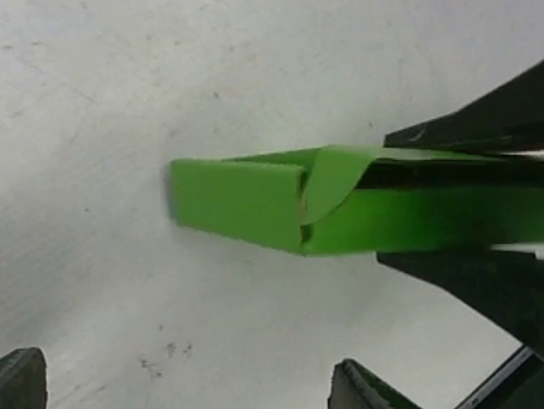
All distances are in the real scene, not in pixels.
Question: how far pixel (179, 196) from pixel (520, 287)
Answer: 4.8 in.

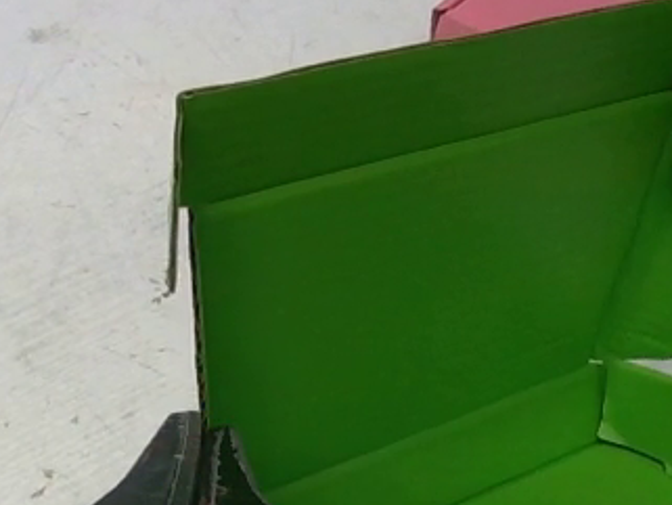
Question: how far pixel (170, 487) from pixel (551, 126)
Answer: 4.2 in.

